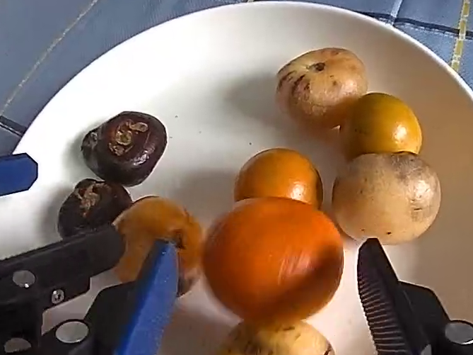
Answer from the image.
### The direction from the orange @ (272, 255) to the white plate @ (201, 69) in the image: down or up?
up

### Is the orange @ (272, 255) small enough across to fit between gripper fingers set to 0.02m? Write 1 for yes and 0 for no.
0

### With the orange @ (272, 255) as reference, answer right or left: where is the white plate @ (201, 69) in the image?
left

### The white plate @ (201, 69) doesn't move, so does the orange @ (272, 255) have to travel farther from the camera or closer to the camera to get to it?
farther

